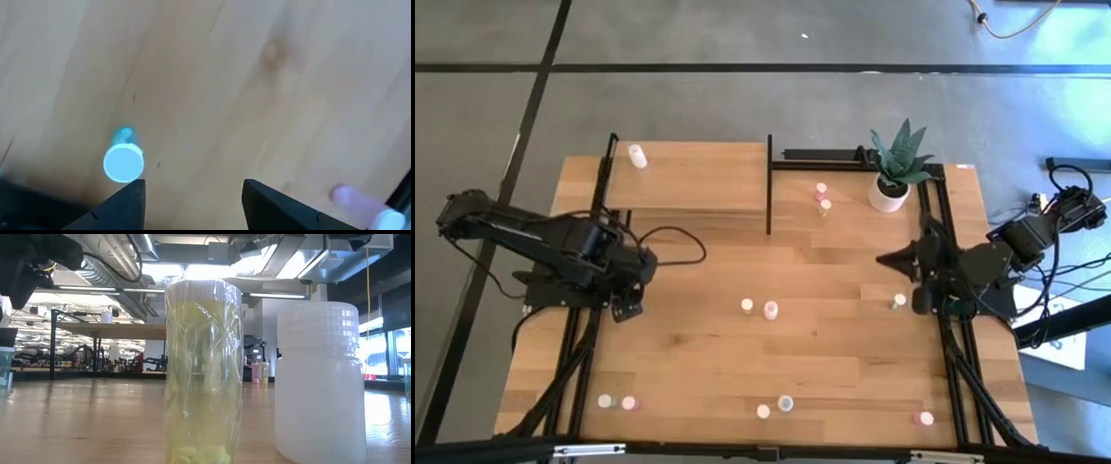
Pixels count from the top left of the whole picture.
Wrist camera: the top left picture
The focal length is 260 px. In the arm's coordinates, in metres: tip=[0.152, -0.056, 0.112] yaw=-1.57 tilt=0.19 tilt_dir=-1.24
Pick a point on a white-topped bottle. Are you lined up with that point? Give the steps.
White-topped bottle: pixel (124, 163)
Spot straight below the gripper: (155, 127)
Gap right in the picture ≈ -0.029 m
Gap up in the picture ≈ -0.010 m
Picture right, in the arm's axes = (cos(yaw), sin(yaw)) = (cos(-1.57), sin(-1.57)) = (0.001, -1.000)
Picture up, in the arm's axes = (-sin(yaw), cos(yaw)) = (1.000, 0.001)
Move = gap right × picture right + gap up × picture up = -0.029 × (0.001, -1.000) + (-0.010) × (1.000, 0.001) = (-0.010, 0.029) m
New position = tip + move = (0.152, -0.056) + (-0.010, 0.029) = (0.142, -0.027) m
Distance to move = √((-0.010)² + 0.029²) = 0.031 m
Lined up (within 0.02 m)? 0.031 ≥ 0.02, so no
